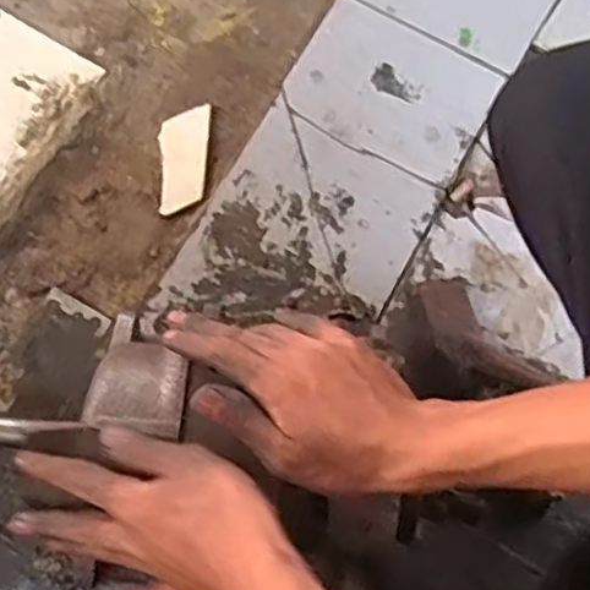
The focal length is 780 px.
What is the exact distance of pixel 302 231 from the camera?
0.73 meters

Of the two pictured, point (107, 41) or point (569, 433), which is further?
point (107, 41)

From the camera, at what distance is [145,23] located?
79.9 centimetres

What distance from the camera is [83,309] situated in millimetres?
702

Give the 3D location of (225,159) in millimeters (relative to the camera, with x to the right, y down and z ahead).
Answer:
(-67, -130, 748)

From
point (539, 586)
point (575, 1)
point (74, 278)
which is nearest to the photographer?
point (539, 586)

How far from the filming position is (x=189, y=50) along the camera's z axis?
2.613 feet

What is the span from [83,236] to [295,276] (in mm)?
207

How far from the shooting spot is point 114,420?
0.47m

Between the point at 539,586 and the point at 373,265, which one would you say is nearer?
the point at 539,586

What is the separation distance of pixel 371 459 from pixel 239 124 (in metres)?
0.43

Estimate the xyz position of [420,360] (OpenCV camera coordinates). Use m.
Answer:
(0.110, 0.057, 0.693)

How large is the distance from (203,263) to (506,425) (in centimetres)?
38.5

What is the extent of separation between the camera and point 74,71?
77.8cm

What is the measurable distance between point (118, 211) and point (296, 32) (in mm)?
258

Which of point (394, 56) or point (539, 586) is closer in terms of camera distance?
point (539, 586)

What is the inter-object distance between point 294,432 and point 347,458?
0.03m

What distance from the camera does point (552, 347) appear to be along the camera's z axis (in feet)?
2.31

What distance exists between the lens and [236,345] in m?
0.45

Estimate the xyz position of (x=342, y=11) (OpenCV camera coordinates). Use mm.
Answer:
(48, -289, 789)

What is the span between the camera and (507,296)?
72.3 centimetres

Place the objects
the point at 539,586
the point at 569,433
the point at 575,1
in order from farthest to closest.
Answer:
the point at 575,1
the point at 539,586
the point at 569,433

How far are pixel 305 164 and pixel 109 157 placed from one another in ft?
0.64
